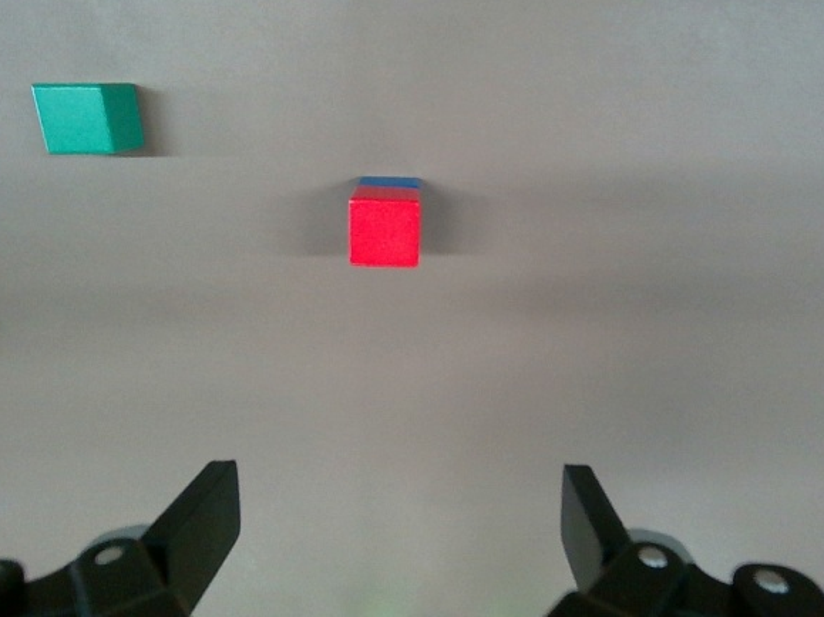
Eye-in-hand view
Question: The red block near (384, 215) width? (in millimetres)
Answer: 48 millimeters

Question: Give me the range from the camera to the green cube near (87, 118). (in millimetres)
Answer: 392 millimeters

Question: Measure how far the red block near (384, 215) and the blue block near (384, 182) are from each other. (in millimetres)
Answer: 71 millimeters

Question: Could you estimate how far the red block near (384, 215) is from the camera? (in millimetres)
Answer: 381 millimeters

